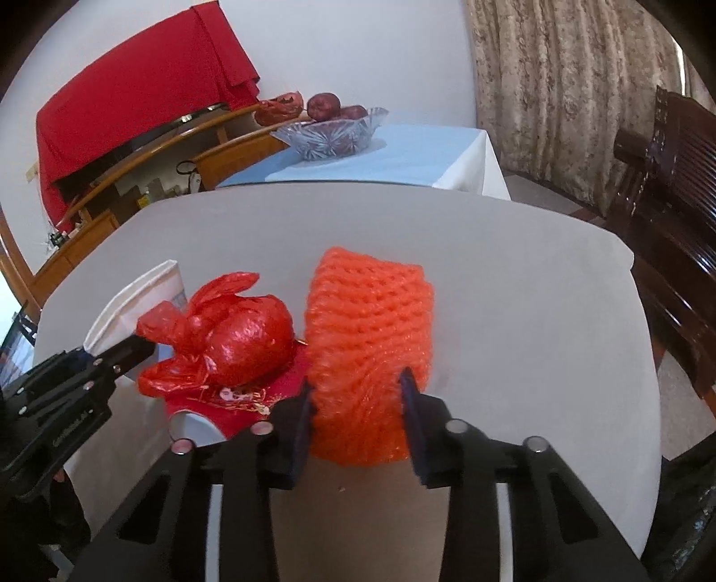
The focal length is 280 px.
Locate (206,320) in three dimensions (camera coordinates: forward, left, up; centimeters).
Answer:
(11.5, 7.2, -0.7)

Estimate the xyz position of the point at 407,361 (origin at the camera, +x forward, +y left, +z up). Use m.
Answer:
(0.123, -0.023, -0.026)

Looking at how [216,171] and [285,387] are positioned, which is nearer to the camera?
[285,387]

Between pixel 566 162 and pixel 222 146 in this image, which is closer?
pixel 222 146

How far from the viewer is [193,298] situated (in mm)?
123

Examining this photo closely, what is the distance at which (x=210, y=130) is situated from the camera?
99.3 cm

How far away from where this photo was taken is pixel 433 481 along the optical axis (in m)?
0.066

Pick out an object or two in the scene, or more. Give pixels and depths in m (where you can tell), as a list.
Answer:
- red plastic bag (242, 336): 0.116 m
- orange foam net (372, 340)
- white paper cup (134, 305): 0.130 m
- table (515, 291): 0.180 m
- red carton (233, 403): 0.113 m

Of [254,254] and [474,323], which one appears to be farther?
[254,254]

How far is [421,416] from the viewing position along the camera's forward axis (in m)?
0.087

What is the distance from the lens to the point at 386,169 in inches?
16.35

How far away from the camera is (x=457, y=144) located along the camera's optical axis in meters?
0.516

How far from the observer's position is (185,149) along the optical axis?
1125mm

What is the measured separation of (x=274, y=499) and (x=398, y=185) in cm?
36.9

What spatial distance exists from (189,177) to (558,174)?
93.42 inches

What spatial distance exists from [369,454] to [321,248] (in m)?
0.202

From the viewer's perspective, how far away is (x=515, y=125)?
1465 mm

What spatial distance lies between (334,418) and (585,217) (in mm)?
1823
